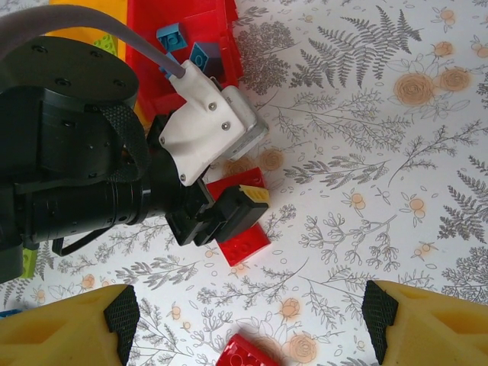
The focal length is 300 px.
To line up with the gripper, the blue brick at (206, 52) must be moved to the right in this image.
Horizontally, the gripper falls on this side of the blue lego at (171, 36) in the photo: right
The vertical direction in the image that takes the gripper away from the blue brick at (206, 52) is down.
